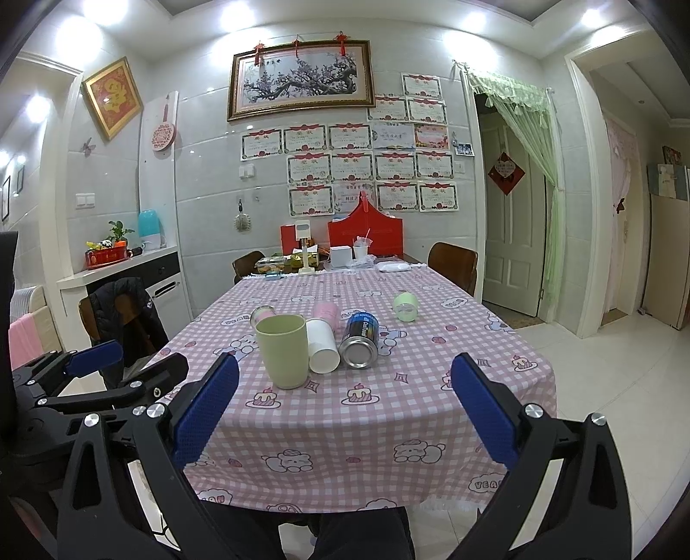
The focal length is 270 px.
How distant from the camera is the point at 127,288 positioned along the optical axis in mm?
955

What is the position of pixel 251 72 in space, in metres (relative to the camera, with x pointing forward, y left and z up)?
(1.330, 0.637, 1.433)

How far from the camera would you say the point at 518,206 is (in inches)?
81.40

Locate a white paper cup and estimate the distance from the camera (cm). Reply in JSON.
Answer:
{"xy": [322, 346], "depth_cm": 42.8}

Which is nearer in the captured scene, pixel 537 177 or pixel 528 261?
pixel 537 177

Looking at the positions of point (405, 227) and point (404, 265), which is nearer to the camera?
point (404, 265)

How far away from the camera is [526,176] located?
1897mm

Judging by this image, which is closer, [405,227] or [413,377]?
[413,377]

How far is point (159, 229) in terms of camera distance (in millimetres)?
1539

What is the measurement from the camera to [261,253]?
65.99 inches

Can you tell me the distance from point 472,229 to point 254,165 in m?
1.530

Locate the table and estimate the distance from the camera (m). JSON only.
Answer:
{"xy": [371, 422], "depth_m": 0.321}

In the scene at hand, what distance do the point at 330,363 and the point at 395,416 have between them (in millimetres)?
150

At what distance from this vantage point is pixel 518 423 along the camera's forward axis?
0.214 ft

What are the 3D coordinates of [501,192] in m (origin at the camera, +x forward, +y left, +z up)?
(2.198, -1.547, 0.866)

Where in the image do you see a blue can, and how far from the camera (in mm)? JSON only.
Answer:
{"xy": [361, 340], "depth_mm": 428}

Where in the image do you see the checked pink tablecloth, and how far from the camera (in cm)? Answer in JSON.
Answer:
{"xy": [422, 365], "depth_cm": 43.8}

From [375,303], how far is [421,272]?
1.314 feet

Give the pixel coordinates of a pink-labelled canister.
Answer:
[263, 313]

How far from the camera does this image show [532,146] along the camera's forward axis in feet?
4.947

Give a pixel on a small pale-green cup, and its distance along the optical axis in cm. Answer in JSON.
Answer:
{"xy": [405, 306], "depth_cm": 61.3}

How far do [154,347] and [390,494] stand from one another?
1324mm

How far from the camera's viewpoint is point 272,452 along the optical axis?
0.343m
